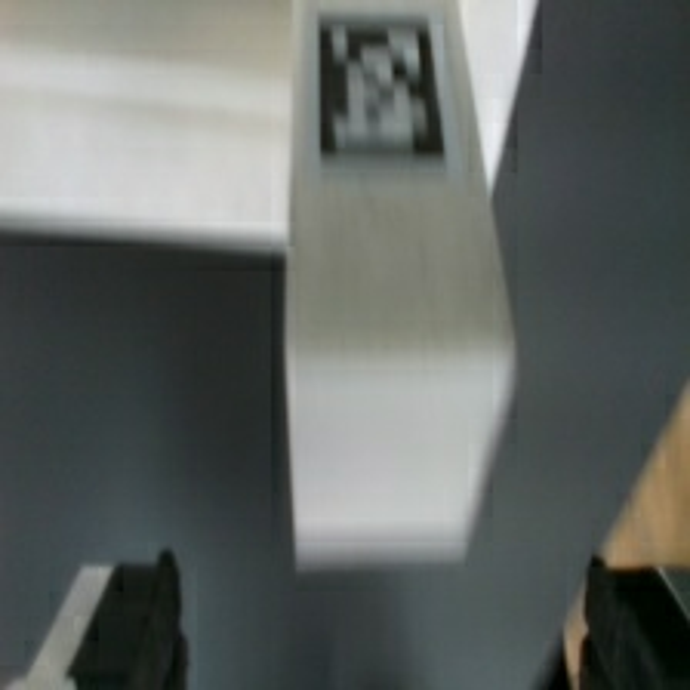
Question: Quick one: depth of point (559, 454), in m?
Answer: Point (559, 454) has a depth from the camera of 0.261 meters.

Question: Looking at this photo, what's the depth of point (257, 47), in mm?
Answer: Point (257, 47) appears at a camera distance of 138 millimeters.

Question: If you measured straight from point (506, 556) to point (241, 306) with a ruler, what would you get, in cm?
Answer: The distance from point (506, 556) to point (241, 306) is 19.1 centimeters.

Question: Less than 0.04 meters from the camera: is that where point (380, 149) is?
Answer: Nope.

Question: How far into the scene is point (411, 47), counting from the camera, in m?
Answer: The range from the camera to point (411, 47) is 0.089 meters.

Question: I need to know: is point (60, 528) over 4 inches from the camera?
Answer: Yep.

